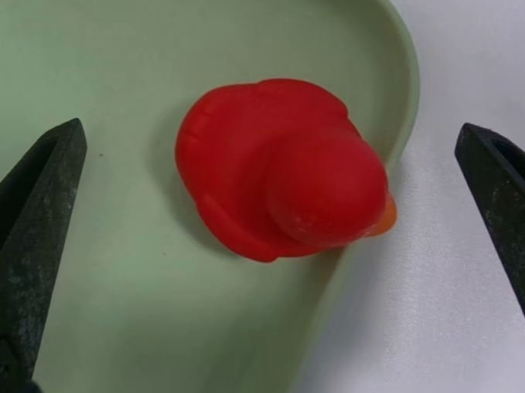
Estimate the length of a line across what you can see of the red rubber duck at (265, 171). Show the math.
True size ≈ 4.3 cm
Endpoints: (191, 196), (362, 139)
Size in the image = √((362 - 191)² + (196 - 139)²) = 180 px
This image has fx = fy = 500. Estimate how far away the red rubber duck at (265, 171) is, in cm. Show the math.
Depth = focal length × true size / size in the image = 500 × 4.3 / 180 = 11.9 cm
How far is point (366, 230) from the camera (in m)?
0.107
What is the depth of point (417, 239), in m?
0.146
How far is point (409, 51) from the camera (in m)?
0.139
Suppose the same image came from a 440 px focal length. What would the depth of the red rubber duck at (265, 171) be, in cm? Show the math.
Depth = focal length × true size / size in the image = 440 × 4.3 / 180 = 10.5 cm
